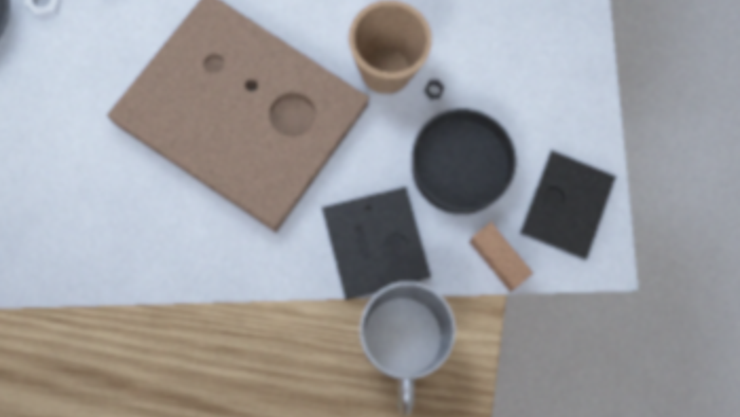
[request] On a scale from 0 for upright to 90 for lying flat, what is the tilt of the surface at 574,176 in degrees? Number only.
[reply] 90
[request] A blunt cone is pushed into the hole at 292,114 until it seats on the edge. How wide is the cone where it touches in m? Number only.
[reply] 0.040
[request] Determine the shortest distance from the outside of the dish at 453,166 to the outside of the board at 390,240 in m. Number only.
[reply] 0.008
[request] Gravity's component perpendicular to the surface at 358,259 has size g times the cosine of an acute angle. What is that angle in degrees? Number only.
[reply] 7
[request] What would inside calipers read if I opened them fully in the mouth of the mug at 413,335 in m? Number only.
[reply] 0.069
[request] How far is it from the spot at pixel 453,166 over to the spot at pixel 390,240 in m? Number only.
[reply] 0.086
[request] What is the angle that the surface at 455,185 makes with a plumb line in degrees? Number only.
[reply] 90
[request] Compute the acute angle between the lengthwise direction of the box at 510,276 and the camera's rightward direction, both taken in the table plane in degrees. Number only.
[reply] 51
